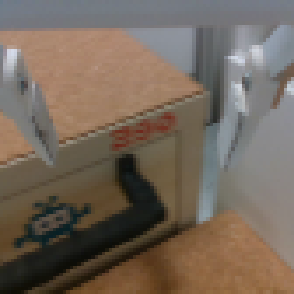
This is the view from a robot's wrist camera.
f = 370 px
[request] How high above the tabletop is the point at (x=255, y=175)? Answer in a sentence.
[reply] Its height is 3.4 inches.
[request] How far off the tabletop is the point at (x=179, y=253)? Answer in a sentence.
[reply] Its height is 0.0 inches.
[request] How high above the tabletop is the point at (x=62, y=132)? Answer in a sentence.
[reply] It's 8.4 inches up.
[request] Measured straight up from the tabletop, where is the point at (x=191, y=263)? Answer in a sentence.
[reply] It's 0.0 inches up.
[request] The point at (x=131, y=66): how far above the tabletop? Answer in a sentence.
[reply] Its height is 8.1 inches.
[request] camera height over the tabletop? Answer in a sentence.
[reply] It's 18.4 inches up.
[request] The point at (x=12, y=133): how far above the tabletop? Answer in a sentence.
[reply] It's 8.3 inches up.
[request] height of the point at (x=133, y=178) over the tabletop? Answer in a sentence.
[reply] It's 6.3 inches up.
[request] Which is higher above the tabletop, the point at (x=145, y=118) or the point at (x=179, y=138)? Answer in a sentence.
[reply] The point at (x=145, y=118) is higher.
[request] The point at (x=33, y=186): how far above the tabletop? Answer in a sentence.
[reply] It's 6.9 inches up.
